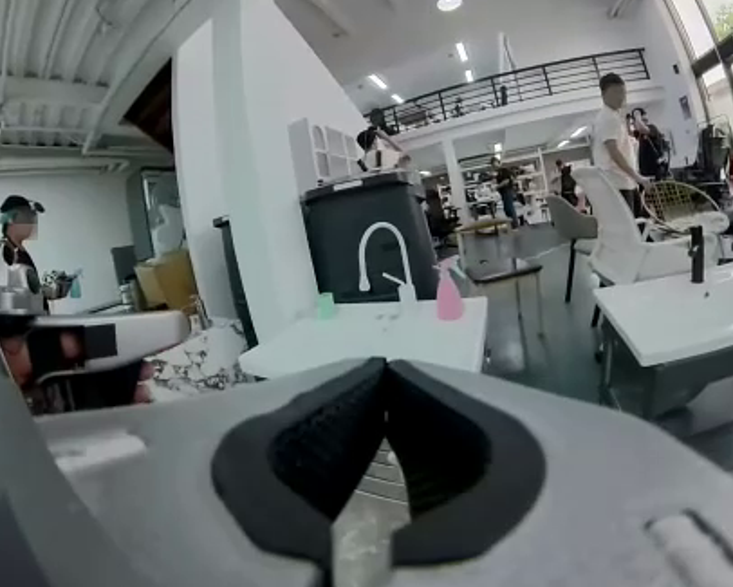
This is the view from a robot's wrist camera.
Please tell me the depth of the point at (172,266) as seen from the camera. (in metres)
Around 1.68 metres
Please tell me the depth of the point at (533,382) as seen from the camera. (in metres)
Around 1.16 metres
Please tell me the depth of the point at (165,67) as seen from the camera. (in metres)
Around 1.43 metres
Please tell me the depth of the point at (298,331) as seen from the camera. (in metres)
Around 1.06 metres
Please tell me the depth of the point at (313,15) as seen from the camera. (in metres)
Around 3.89 metres
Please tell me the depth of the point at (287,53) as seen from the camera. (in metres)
Around 2.09 metres
